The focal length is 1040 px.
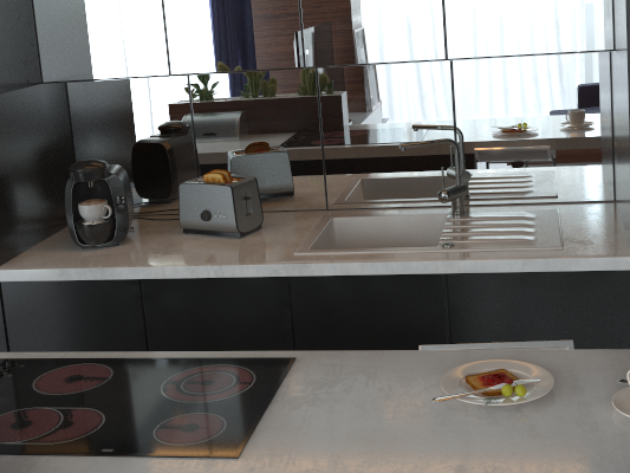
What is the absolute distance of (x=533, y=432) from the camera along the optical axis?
2.03 metres

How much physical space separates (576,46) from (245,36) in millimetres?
1141

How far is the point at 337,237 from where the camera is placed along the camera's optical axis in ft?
12.5

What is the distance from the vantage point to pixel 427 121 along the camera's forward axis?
12.4 ft

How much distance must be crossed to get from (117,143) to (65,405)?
73.8 inches

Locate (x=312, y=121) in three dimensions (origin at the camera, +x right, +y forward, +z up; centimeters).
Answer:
(-1, 387, 43)

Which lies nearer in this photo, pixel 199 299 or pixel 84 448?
pixel 84 448

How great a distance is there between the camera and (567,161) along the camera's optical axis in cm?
372

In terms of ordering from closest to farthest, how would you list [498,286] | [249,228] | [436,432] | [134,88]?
[436,432]
[498,286]
[249,228]
[134,88]

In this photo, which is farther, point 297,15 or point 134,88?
point 134,88

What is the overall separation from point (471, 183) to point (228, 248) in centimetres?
94

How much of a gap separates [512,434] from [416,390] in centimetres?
29

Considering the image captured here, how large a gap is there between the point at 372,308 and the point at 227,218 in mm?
649

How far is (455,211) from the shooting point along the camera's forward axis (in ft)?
12.1

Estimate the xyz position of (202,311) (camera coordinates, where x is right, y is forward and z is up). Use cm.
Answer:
(-36, 342, -24)

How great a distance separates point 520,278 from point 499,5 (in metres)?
0.94

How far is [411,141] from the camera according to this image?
3.82 m

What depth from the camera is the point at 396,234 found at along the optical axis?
3774 mm

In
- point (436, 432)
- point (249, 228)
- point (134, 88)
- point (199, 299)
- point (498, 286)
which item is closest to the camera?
point (436, 432)

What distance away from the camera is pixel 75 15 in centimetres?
375

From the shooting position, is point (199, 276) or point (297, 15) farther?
point (297, 15)

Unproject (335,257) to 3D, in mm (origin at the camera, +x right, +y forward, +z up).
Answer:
(64, 3319, -64)

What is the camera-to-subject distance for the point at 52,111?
392cm
